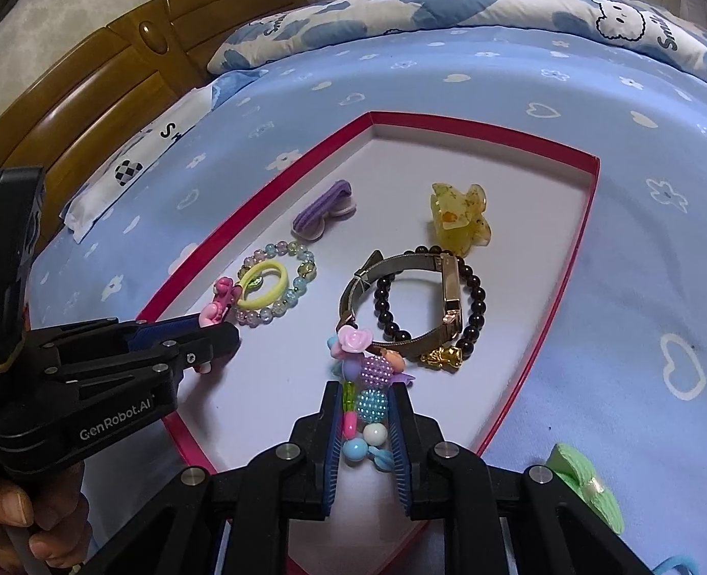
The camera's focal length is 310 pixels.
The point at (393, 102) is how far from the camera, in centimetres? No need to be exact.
33

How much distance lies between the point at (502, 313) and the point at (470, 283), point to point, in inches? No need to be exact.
1

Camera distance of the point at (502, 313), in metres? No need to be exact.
0.14

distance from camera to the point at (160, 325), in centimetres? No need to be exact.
16

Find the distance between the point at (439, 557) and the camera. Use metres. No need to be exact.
0.08

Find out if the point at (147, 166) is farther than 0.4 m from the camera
Yes.

